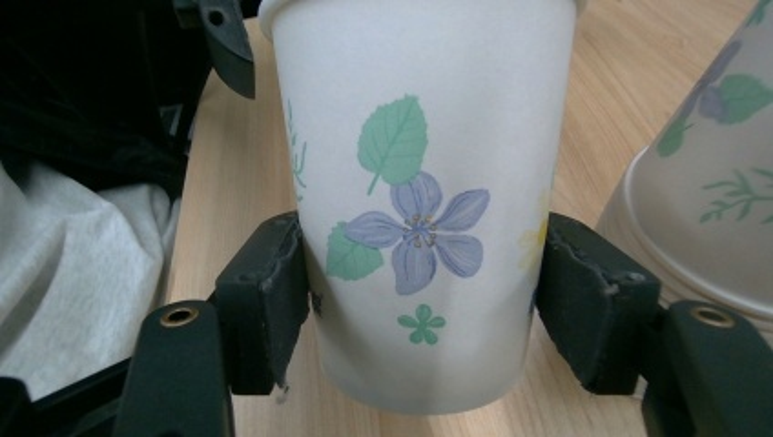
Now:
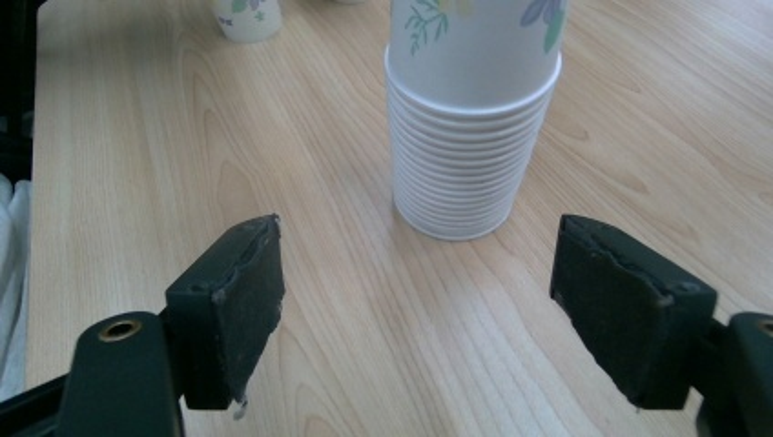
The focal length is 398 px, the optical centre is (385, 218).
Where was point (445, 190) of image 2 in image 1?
hidden
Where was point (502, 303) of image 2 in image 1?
out of view
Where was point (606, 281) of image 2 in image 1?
on the gripper
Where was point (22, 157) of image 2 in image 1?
[174, 184]
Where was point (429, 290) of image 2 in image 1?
out of view
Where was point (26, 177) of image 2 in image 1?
[174, 204]
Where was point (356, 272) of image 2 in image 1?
[507, 412]
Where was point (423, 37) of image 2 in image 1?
[740, 211]
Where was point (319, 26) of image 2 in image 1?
hidden
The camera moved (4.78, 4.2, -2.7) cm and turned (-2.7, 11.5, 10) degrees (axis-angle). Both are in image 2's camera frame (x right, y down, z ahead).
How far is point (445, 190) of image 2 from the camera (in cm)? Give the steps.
Match in image 1: hidden, so can't triangulate
Depth ~ 18.7 cm
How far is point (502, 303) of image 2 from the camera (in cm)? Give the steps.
Match in image 1: out of view, so can't triangulate
Depth ~ 20.4 cm
